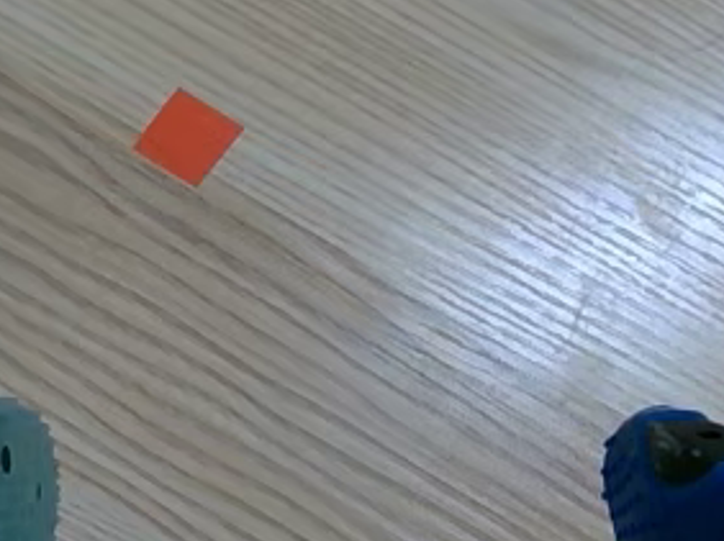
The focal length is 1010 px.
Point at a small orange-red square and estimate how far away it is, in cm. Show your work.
Pixel: (188, 137)
Edges: (157, 114), (218, 161)
Size in pixels = sqrt((218 - 157)^2 + (161 - 114)^2) = 77 px
Real size ≈ 1.9 cm
Distance from the camera = focal length * real size / size in pixels = 1010 * 1.9 / 77 = 24.9 cm
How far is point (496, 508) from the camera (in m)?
0.25
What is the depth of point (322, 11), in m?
0.27
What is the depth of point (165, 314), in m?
0.25
